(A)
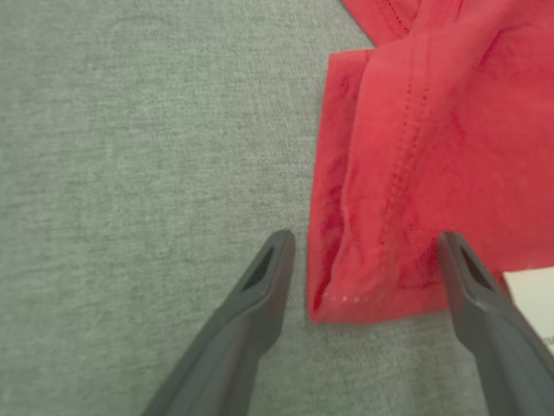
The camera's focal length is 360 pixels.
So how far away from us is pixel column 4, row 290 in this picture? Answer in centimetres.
That's 10.2 centimeters.

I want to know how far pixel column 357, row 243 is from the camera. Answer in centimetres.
Depth: 8.8 centimeters.

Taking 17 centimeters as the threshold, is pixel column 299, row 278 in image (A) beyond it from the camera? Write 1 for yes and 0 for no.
0

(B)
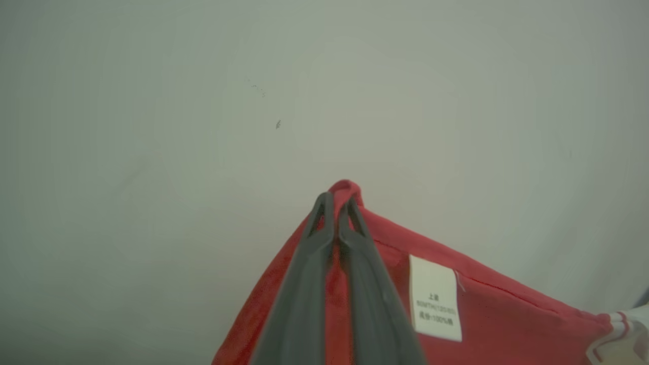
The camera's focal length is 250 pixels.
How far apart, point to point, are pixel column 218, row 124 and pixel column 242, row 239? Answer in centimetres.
13.0 centimeters or so.

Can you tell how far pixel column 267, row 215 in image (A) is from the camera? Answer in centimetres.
It's roughly 10.9 centimeters from the lens.

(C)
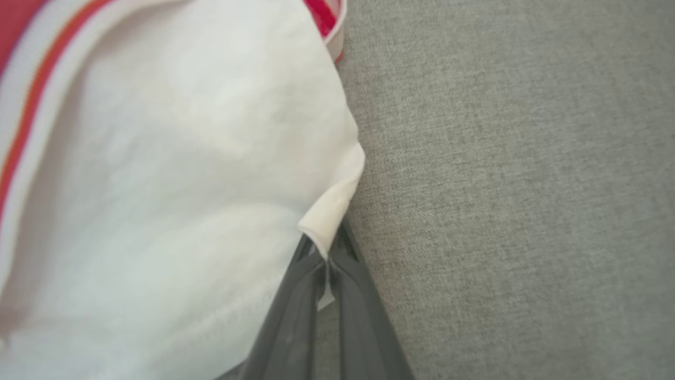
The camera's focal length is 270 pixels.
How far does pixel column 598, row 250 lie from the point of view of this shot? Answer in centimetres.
8.8 centimeters from the camera.

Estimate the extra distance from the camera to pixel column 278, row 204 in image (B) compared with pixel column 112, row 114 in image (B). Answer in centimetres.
Close to 7.7 centimeters.

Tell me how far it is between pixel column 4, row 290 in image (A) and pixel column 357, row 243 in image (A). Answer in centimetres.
Estimated: 9.0 centimeters.

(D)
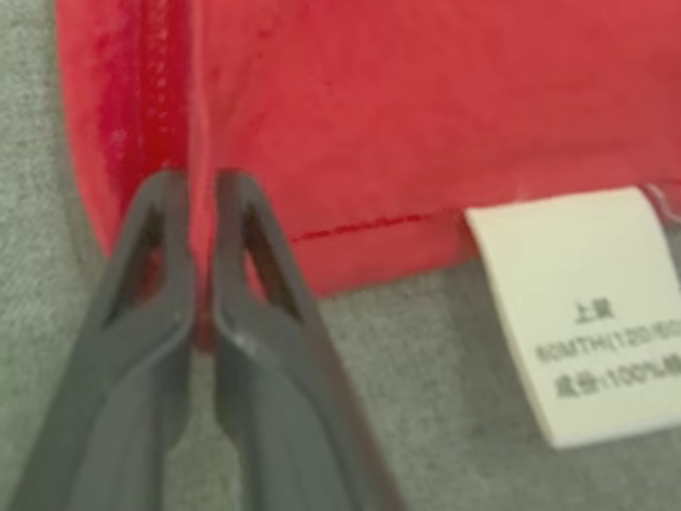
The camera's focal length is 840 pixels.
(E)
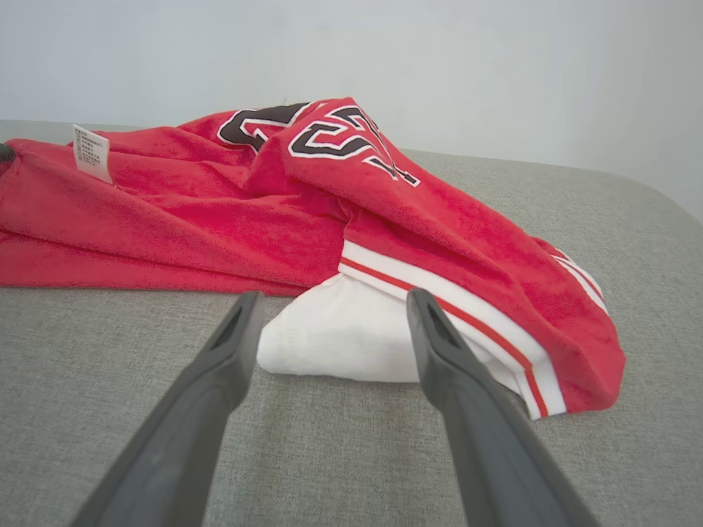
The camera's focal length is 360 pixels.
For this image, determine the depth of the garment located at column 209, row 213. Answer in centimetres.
Roughly 21.3 centimeters from the viewpoint.

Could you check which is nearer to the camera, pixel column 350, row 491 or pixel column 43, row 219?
That would be pixel column 350, row 491.

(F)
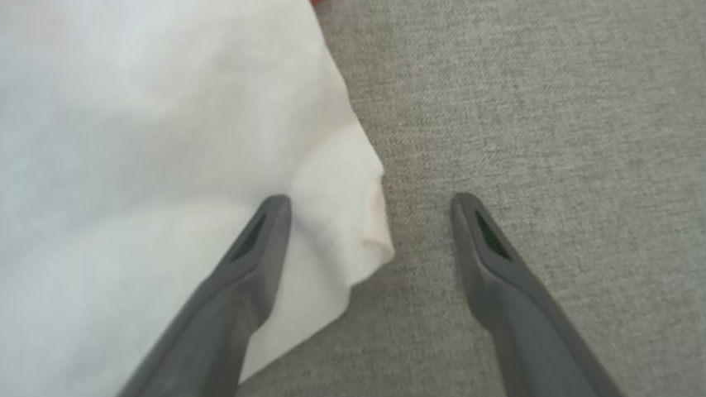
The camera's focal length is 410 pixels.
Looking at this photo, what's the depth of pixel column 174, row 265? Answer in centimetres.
Somewhere near 9.8 centimeters.

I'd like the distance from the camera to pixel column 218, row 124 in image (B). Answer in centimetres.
The camera is 24.1 centimeters from pixel column 218, row 124 in image (B).

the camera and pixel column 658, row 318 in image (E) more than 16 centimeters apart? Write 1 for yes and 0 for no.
1

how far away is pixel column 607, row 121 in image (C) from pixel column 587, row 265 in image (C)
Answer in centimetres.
Around 5.8 centimeters.

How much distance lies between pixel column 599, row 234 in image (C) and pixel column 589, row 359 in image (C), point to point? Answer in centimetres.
About 4.2 centimeters apart.

